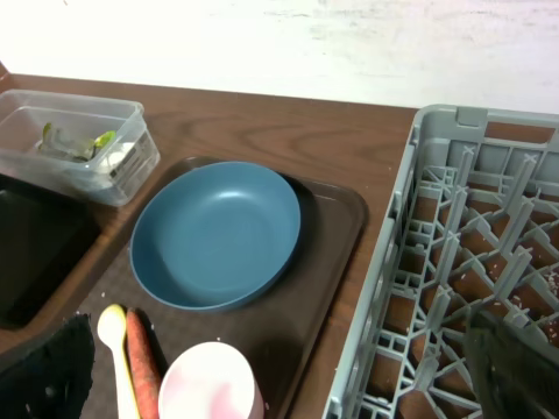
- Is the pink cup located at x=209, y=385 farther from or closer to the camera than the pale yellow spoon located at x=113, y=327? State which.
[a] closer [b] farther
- a
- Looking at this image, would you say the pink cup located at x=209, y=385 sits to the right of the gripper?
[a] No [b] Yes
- a
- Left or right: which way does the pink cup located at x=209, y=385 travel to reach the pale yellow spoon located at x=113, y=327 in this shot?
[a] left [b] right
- a
